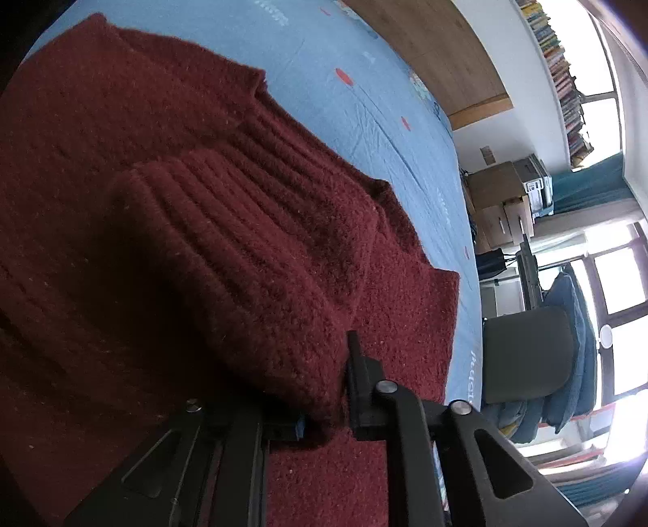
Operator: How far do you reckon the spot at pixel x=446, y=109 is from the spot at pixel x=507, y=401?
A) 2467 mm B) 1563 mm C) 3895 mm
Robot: B
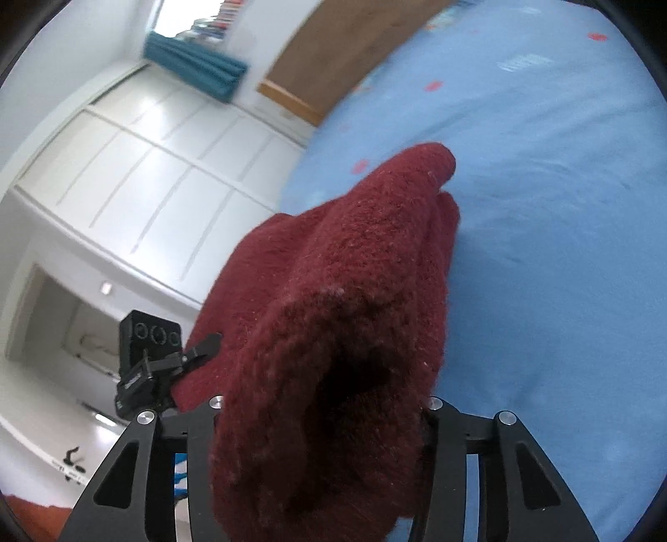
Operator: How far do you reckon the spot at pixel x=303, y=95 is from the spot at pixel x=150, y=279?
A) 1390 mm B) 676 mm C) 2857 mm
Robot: A
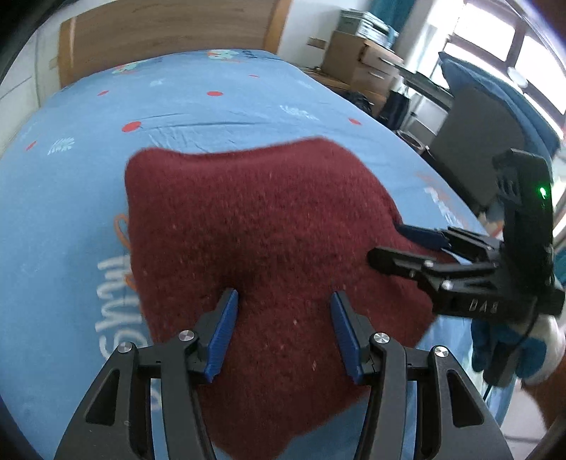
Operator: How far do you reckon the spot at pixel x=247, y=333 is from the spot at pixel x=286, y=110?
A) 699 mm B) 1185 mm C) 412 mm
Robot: C
